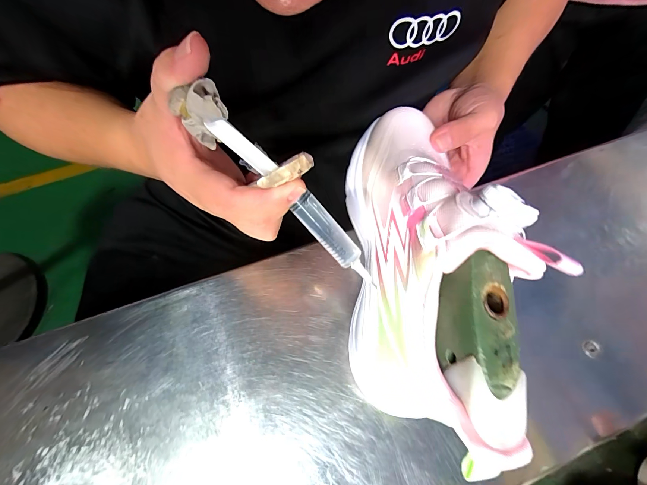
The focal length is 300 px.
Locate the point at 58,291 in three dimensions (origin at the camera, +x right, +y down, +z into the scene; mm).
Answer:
(-821, 153, 917)

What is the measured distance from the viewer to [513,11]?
0.28 m

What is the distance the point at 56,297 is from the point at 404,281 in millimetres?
1140

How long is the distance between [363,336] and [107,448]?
20.1 cm

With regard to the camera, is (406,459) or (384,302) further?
(406,459)

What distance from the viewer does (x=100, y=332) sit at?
0.798 ft

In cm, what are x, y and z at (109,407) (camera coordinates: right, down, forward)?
(-16.1, 12.4, 22.3)

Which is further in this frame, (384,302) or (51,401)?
(51,401)

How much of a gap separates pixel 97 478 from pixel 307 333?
0.17m

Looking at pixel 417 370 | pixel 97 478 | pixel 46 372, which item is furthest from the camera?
pixel 46 372

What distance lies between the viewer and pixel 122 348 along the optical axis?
0.786 feet

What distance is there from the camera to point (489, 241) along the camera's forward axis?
141 millimetres

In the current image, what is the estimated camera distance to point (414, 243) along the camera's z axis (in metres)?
0.17

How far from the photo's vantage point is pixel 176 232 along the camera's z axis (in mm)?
452

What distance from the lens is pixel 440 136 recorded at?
307 mm

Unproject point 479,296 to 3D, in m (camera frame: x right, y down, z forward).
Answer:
(0.077, 0.027, 0.146)

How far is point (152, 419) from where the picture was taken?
0.22 metres

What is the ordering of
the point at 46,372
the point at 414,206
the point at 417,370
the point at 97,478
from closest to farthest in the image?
the point at 417,370, the point at 414,206, the point at 97,478, the point at 46,372

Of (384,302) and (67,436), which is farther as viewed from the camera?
(67,436)

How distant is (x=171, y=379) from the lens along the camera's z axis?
0.768 ft

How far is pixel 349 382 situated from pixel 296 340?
5.4cm

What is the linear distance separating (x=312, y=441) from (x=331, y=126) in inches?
9.85

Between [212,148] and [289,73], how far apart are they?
0.09 metres
